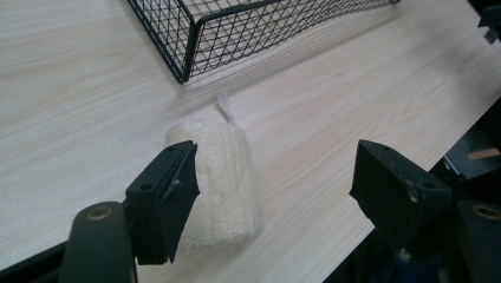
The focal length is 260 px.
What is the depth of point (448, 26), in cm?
42.4
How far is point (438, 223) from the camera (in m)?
0.068
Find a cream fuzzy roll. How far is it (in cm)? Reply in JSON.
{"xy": [225, 219], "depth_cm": 14.3}
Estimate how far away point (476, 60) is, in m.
0.421
